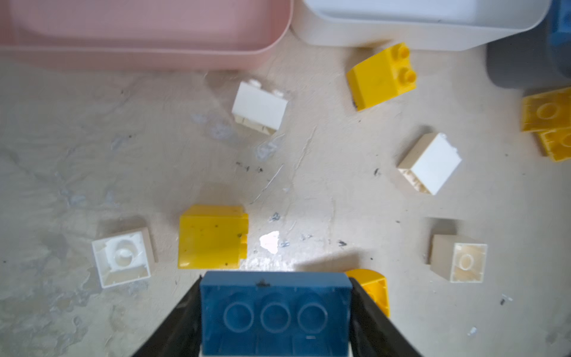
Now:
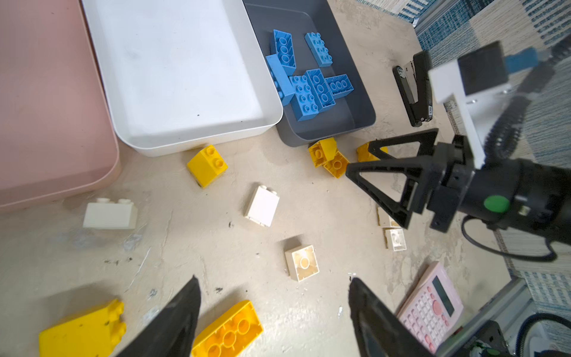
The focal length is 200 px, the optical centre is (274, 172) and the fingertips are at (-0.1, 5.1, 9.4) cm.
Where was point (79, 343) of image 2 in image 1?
[213, 244]
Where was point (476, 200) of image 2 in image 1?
out of view
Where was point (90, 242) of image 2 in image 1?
[226, 134]
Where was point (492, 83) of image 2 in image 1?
out of view
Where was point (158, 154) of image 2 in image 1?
[320, 43]
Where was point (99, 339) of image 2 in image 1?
[230, 248]
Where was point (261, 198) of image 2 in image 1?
[436, 152]
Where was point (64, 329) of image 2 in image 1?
[201, 222]
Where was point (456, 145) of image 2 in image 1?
out of view
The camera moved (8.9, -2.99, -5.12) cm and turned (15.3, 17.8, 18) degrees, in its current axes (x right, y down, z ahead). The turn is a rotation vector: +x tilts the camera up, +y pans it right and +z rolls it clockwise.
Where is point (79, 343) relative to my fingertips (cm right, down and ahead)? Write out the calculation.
Same point in image 1: (213, 244)
Lens distortion: small
With the camera's turn undone = (213, 244) rotated by (-15.3, -17.8, -18) degrees = (163, 365)
Parallax in x = 163 − 79 = 84 px
Pixels from centre = 163 − 274 = -111 px
Depth = (focal length × move right − pixels from centre × move ahead) / parallax = (200 × 8.9 − (-111) × (-5.12)) / 84 = (1780 − 568.32) / 84 = 1211.68 / 84 = 14.4 cm
Right of the camera ≈ -14.0 cm
Down from the camera ≈ 11.6 cm
Offset = (right, down, depth) − fingertips = (-14.0, 11.6, 14.4) − (-0.1, 5.1, 9.4) = (-13.9, 6.5, 5.0) cm
Would the fingertips close on that exact spot? no
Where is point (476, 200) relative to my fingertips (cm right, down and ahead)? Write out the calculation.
Same point in image 1: out of view, so can't triangulate
Estimated depth ≈ 18.0 cm
Right of the camera ≈ 18.4 cm
Down from the camera ≈ 2.4 cm
Offset = (right, down, depth) − fingertips = (18.4, 2.4, 18.0) − (-0.1, 5.1, 9.4) = (18.5, -2.7, 8.6) cm
Would the fingertips close on that exact spot? no
